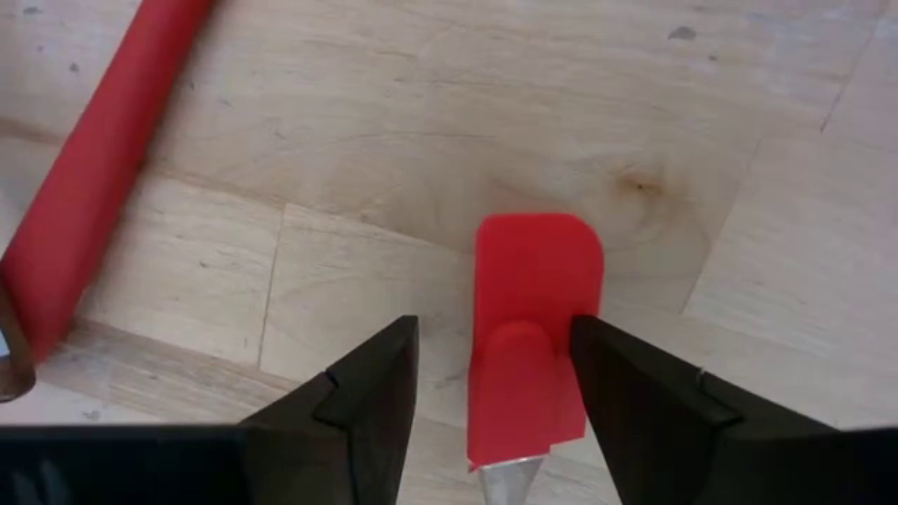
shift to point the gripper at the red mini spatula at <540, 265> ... Right: 0.8 cm / up: 2.1 cm
